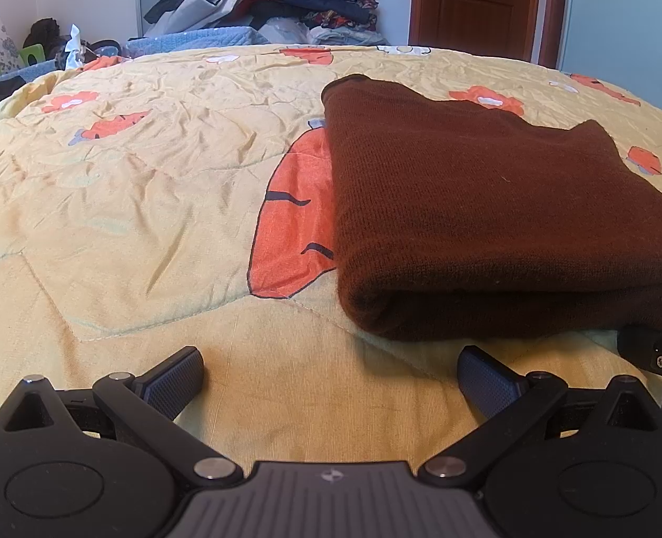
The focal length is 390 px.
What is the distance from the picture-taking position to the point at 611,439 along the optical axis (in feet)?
0.194

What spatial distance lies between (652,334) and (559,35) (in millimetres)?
1680

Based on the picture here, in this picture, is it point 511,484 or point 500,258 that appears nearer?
point 511,484

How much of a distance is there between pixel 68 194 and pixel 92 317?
0.487 ft

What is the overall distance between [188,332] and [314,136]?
0.208 m

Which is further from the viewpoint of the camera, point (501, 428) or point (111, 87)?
point (111, 87)

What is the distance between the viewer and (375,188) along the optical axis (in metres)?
0.184

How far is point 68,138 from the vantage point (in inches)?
13.74

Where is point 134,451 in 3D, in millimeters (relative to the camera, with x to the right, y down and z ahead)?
(-36, 34, 62)

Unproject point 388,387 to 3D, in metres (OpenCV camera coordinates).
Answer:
(0.022, 0.045, 0.146)

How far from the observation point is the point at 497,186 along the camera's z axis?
7.52 inches

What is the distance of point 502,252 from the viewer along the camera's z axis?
0.143 m

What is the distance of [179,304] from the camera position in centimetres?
17.5

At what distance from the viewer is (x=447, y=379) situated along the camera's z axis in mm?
148

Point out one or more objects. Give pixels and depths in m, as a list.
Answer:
- folded dark-brown knitted garment [504, 207]: 0.175 m

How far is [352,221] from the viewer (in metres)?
0.166

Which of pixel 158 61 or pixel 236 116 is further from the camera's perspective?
pixel 158 61
